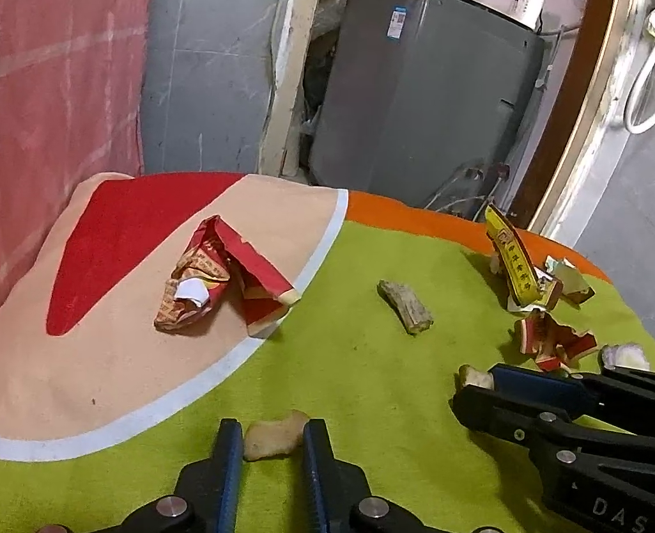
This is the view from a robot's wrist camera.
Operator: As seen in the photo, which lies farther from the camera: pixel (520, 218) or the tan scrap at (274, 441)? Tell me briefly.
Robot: For pixel (520, 218) versus the tan scrap at (274, 441), the deeper object is pixel (520, 218).
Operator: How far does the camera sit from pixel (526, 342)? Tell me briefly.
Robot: Relative to the camera, pixel (526, 342) sits at a depth of 7.6 inches.
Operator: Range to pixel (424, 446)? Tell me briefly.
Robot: The z-distance from the camera to pixel (424, 446) is 5.2 inches.
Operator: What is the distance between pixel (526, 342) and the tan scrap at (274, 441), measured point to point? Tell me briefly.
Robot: The distance separating pixel (526, 342) and the tan scrap at (274, 441) is roughly 6.0 inches.
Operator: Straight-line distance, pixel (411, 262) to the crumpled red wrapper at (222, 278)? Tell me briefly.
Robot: The 3D distance between pixel (411, 262) and the crumpled red wrapper at (222, 278) comes to 5.3 inches.
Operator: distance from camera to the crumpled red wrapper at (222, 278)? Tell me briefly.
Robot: The crumpled red wrapper at (222, 278) lies at roughly 5.5 inches from the camera.
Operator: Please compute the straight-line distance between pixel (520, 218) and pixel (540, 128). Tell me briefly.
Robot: distance from pixel (520, 218) to pixel (540, 128) is roughly 10.3 inches
